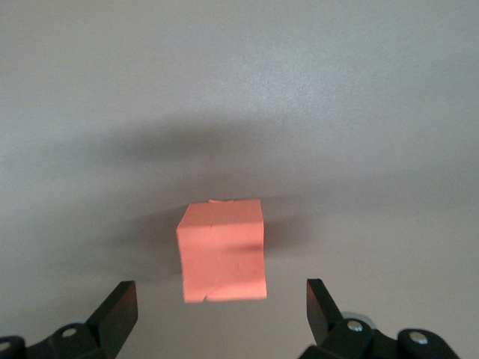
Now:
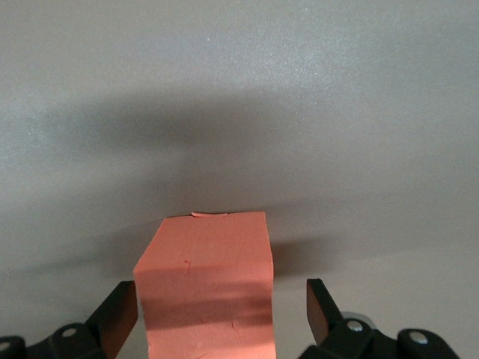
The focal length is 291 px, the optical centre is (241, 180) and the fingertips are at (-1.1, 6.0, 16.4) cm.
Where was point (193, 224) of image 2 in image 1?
[211, 206]
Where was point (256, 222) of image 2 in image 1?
[254, 204]
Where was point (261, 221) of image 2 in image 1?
[257, 203]
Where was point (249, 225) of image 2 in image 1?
[249, 206]
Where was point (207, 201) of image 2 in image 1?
[219, 192]
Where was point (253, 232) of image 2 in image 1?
[251, 209]
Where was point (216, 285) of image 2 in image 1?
[227, 237]
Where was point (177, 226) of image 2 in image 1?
[200, 207]
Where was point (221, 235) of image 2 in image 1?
[230, 211]
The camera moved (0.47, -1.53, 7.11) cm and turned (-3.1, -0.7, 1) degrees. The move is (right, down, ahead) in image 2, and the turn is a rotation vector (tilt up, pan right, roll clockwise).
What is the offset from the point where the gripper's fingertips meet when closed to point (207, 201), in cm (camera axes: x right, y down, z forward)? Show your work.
Match in image 1: (219, 192)
Lens distortion: small
With the camera's turn undone = (219, 192) rotated by (3.1, 0.7, -1) degrees = (223, 177)
Parallax in y = 177 - 201 = -24 px
Pixels from centre = 177 - 180 = -3 px
Depth = (focal length × move down - pixels from centre × move ahead) / parallax = (291 × (-1.53) - (-3) × 7.11) / (-24) = (-445.23 - (-21.33)) / (-24) = -423.9 / (-24) = 17.7 cm
Right of the camera = (x - centre x) × depth / focal length = (207 - 241) × 17.7 / 291 = -2.1 cm
Down from the camera = (y - centre y) × depth / focal length = (201 - 180) × 17.7 / 291 = 1.3 cm
From the fingertips = (right, down, depth) - fingertips = (-2.1, 1.3, 17.7) - (-1.1, 6.0, 16.4) = (-1.0, -4.7, 1.3) cm
Between the fingers? no
